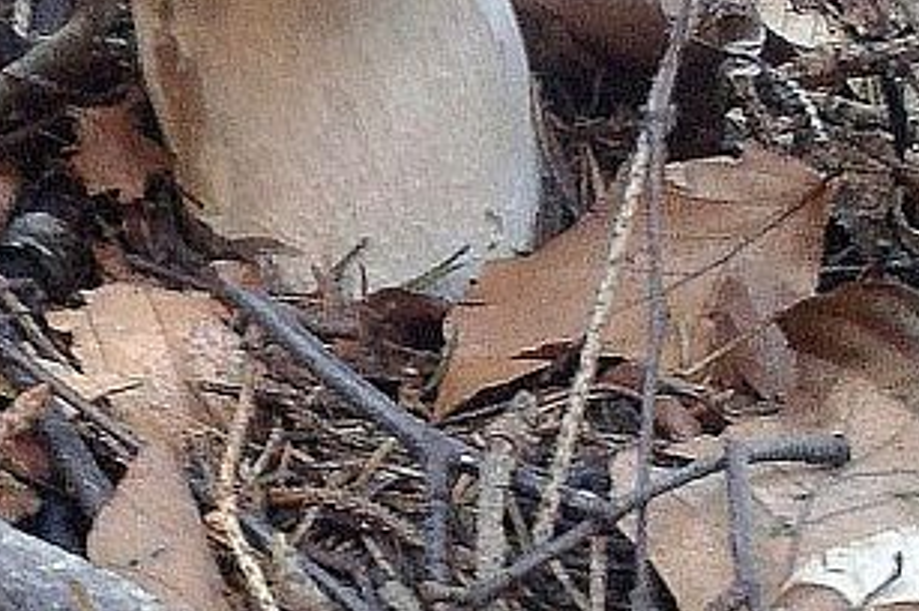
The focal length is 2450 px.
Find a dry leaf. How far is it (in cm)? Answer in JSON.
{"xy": [695, 259], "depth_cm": 35.7}
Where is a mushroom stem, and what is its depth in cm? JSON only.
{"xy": [342, 85], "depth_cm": 37.2}
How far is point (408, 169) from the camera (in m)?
0.374
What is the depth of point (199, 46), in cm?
37.2
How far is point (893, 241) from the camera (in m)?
0.368
